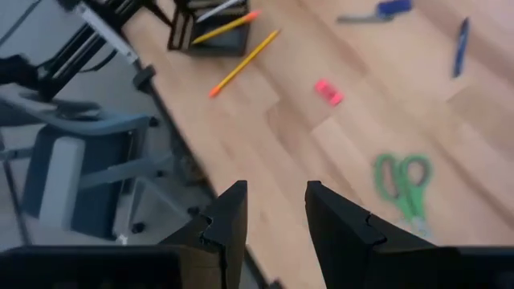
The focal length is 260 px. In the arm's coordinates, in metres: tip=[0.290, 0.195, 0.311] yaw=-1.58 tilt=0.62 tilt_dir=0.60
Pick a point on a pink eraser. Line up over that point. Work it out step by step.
Pink eraser: pixel (328, 91)
Spot straight below the gripper: (339, 185)
Offset right in the image ≈ -0.011 m
Offset up in the image ≈ 0.152 m
Image right, in the arm's axes = (cos(yaw), sin(yaw)) = (cos(-1.58), sin(-1.58)) = (-0.009, -1.000)
Image up, in the arm's axes = (-sin(yaw), cos(yaw)) = (1.000, -0.009)
Move = offset right * image right + offset up * image up = -0.011 * (-0.009, -1.000) + 0.152 * (1.000, -0.009) = (0.152, 0.010) m
New position = tip + move = (0.290, 0.195) + (0.152, 0.010) = (0.442, 0.205) m
Distance to move = sqrt(0.152^2 + 0.010^2) = 0.152 m
Lined up to begin with (within 0.02 m)? 0.152 >= 0.02, so no
